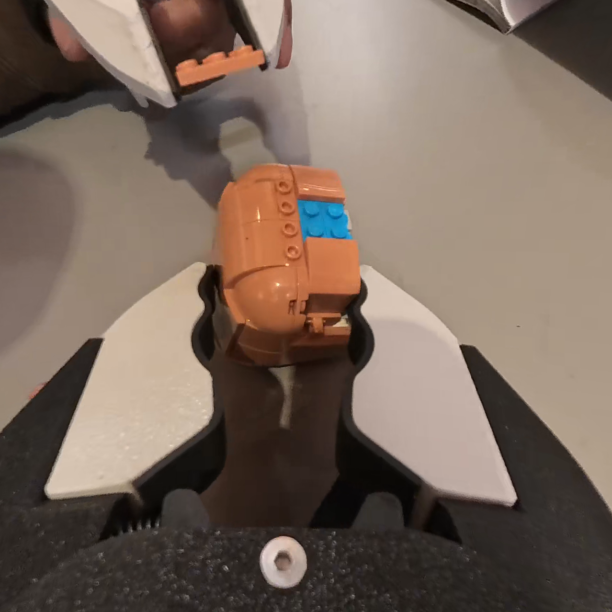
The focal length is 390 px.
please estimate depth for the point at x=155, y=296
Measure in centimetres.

10.5 cm

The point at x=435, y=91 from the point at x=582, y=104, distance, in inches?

2.6 in

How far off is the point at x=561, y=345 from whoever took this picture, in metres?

0.148 m

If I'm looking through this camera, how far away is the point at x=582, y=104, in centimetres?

18.1 cm

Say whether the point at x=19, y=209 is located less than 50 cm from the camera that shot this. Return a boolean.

true

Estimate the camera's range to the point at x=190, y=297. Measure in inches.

4.1 in

